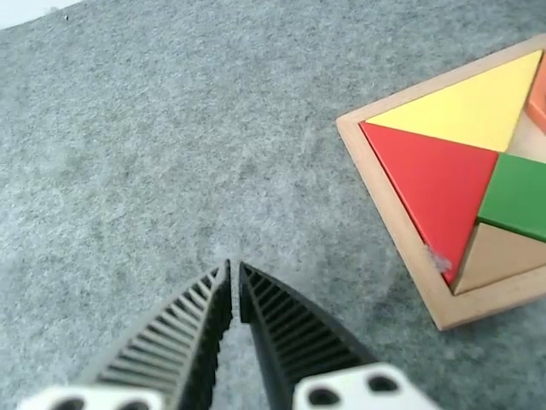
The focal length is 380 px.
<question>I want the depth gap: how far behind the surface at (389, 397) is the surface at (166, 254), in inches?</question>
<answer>5.7 inches</answer>
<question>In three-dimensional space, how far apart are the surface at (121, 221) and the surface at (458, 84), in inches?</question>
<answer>8.2 inches</answer>
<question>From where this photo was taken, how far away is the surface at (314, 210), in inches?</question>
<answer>7.9 inches</answer>
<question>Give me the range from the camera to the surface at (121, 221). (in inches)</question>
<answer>9.4 inches</answer>
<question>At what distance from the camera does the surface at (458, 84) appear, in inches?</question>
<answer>8.0 inches</answer>
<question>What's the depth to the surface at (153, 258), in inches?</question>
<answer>8.6 inches</answer>
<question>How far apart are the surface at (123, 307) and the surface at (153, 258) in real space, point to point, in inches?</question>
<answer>1.2 inches</answer>
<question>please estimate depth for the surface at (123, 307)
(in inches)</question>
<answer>8.3 inches</answer>
